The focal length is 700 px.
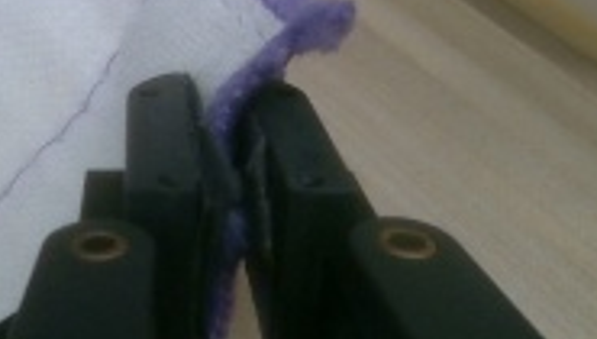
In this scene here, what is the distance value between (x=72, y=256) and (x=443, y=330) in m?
0.033

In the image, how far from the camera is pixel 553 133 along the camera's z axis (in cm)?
14.8

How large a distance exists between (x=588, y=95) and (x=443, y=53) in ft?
0.092

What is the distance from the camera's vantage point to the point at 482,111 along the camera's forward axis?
14.8 cm

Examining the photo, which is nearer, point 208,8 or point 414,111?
point 208,8

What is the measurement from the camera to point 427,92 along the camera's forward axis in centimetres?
14.8

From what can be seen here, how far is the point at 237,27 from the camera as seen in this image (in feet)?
0.329

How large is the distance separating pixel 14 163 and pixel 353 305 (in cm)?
6.8

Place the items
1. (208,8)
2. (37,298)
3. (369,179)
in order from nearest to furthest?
1. (37,298)
2. (208,8)
3. (369,179)

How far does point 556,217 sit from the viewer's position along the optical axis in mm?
143

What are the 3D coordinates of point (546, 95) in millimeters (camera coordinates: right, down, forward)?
(48, -15, 151)

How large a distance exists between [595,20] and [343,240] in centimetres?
9.3

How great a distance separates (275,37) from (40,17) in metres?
0.046

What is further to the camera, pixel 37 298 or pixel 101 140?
pixel 101 140

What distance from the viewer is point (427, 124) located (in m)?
0.146

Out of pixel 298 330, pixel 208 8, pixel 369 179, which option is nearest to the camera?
pixel 298 330

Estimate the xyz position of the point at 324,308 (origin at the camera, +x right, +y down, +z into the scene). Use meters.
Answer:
(0.002, 0.015, 0.080)

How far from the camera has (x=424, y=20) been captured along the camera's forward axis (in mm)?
154

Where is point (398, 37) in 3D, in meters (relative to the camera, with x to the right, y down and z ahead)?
(0.020, -0.028, 0.152)

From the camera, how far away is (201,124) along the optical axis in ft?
0.307

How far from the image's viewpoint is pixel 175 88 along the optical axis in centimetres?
9.5
